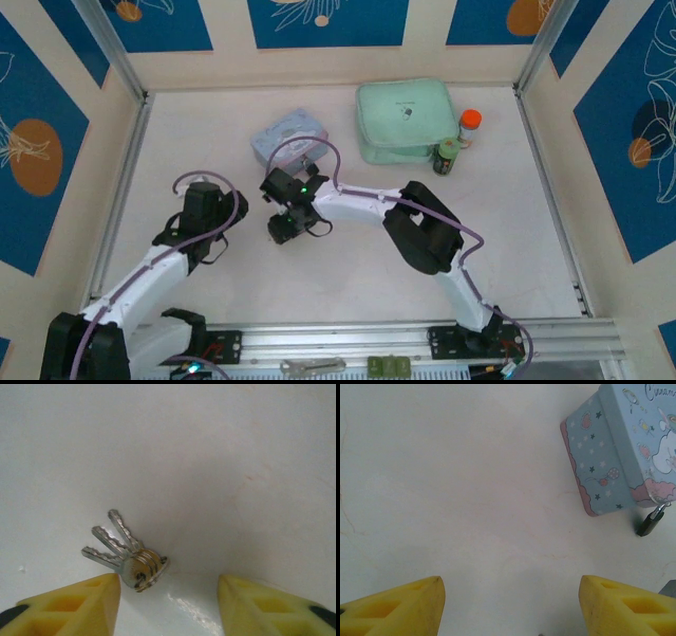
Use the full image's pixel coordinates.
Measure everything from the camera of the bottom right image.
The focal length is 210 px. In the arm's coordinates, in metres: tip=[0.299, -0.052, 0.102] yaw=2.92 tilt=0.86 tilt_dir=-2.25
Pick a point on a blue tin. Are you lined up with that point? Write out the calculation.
Blue tin: pixel (613, 447)
Spot straight below the gripper: (464, 578)
Error right in the picture ≈ 0.118 m
Error up in the picture ≈ 0.116 m
Picture right, in the arm's axes = (cos(yaw), sin(yaw)) = (cos(2.92), sin(2.92)) = (-0.976, 0.220)
Picture up, in the arm's axes = (-sin(yaw), cos(yaw)) = (-0.220, -0.976)
Move = error right × picture right + error up × picture up = 0.118 × (-0.976, 0.220) + 0.116 × (-0.220, -0.976) = (-0.141, -0.087) m
Target = tip + move = (0.299, -0.052) + (-0.141, -0.087) = (0.158, -0.139) m
Length of the move = √((-0.141)² + (-0.087)²) = 0.166 m
Lined up (within 0.02 m)? 0.166 ≥ 0.02, so no
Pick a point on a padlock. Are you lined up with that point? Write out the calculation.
Padlock: pixel (649, 524)
Spot straight below the gripper: (464, 578)
Error right in the picture ≈ 0.219 m
Error up in the picture ≈ 0.057 m
Picture right, in the arm's axes = (cos(yaw), sin(yaw)) = (cos(2.92), sin(2.92)) = (-0.976, 0.220)
Picture up, in the arm's axes = (-sin(yaw), cos(yaw)) = (-0.220, -0.976)
Move = error right × picture right + error up × picture up = 0.219 × (-0.976, 0.220) + 0.057 × (-0.220, -0.976) = (-0.226, -0.007) m
Target = tip + move = (0.299, -0.052) + (-0.226, -0.007) = (0.073, -0.059) m
Length of the move = √((-0.226)² + (-0.007)²) = 0.226 m
Lined up (within 0.02 m)? 0.226 ≥ 0.02, so no
